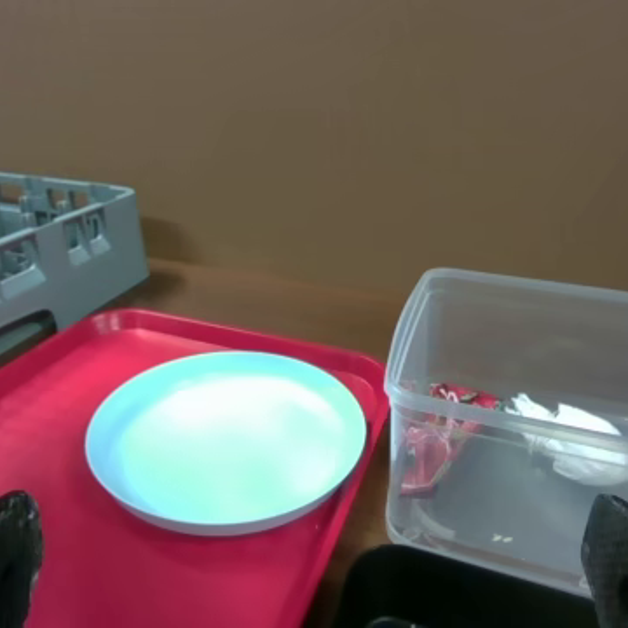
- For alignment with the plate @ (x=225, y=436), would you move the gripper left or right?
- Left
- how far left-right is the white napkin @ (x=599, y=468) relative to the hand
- Right 0.130 metres
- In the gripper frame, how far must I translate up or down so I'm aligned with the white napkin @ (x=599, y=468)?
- Down 0.100 metres
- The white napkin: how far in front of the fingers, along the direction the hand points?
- 0.133 metres
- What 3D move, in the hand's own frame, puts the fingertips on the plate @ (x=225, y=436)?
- Left 0.062 metres, down 0.172 metres, forward 0.251 metres
